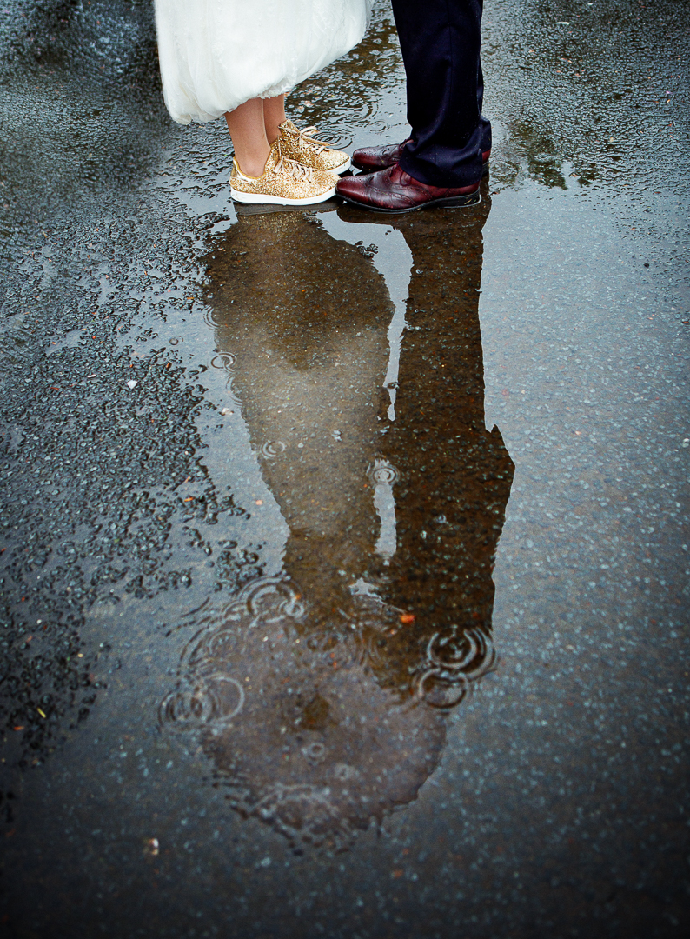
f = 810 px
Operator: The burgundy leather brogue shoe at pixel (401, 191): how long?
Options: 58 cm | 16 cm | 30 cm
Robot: 30 cm
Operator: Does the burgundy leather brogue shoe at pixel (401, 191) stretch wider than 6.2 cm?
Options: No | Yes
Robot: Yes
